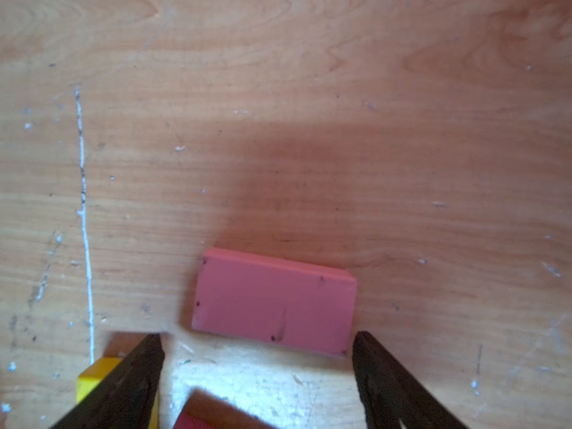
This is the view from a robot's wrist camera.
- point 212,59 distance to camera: 11.0 cm
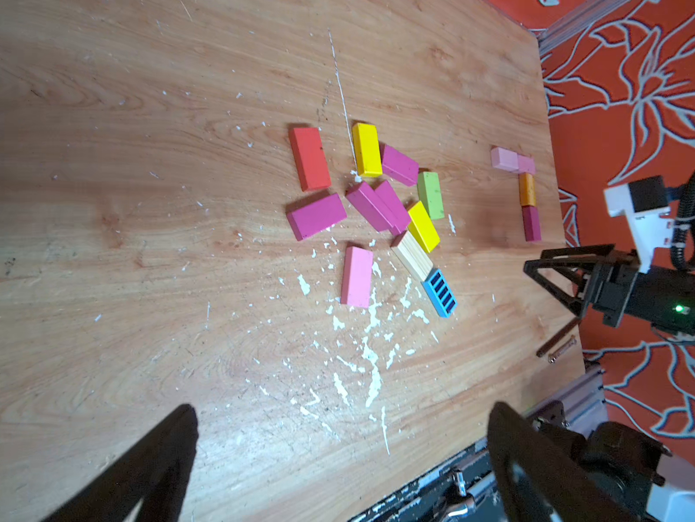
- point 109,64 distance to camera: 22.5 cm
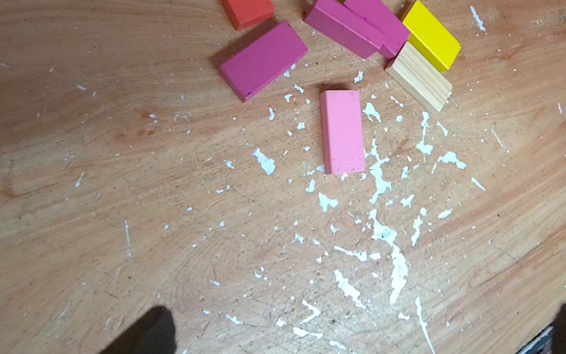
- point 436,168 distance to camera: 31.8 cm
